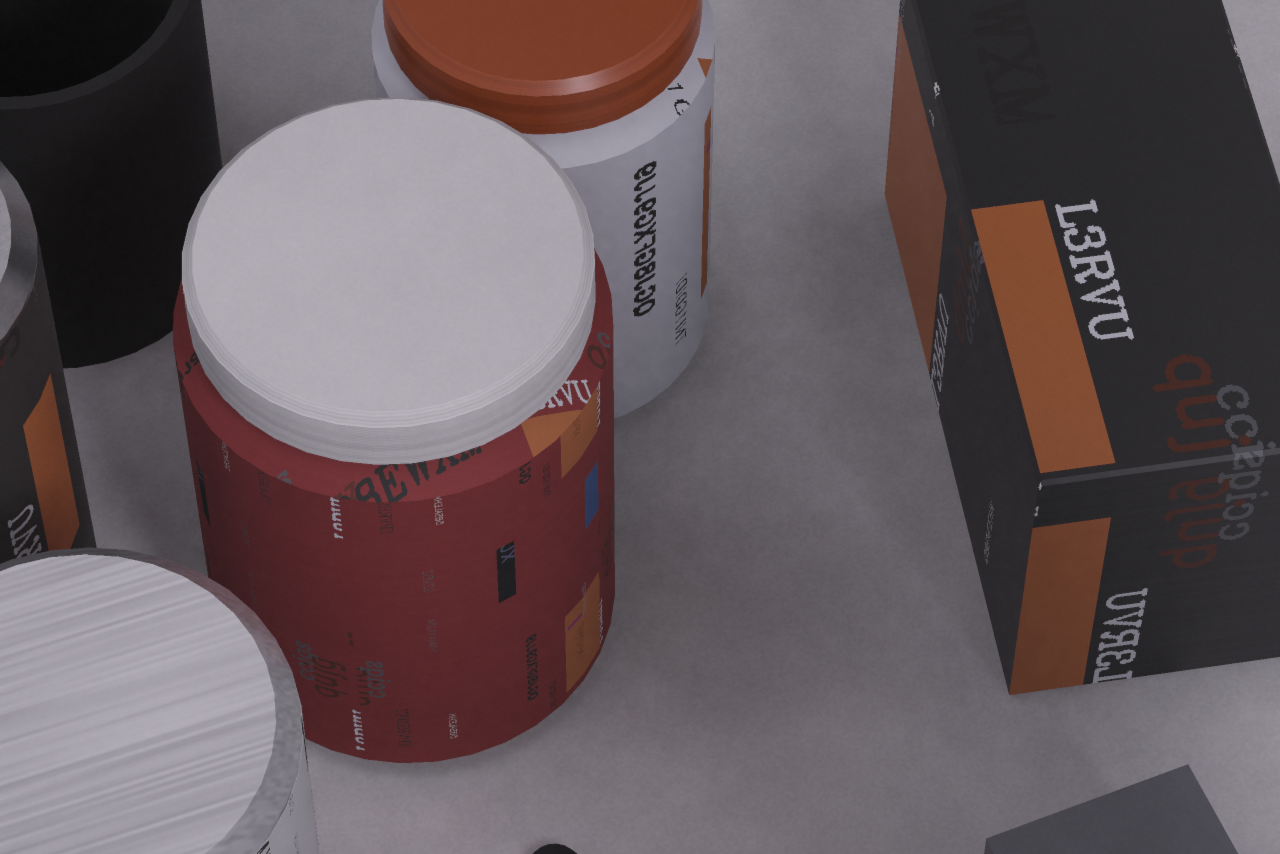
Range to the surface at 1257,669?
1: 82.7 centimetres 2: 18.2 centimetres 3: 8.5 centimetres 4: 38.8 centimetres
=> 1
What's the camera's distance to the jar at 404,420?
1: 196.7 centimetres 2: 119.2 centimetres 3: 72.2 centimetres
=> 3
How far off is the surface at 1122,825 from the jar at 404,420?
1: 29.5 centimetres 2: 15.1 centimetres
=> 2
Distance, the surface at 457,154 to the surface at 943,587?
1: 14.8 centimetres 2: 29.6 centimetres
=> 1
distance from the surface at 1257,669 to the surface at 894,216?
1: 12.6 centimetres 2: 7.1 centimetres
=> 1
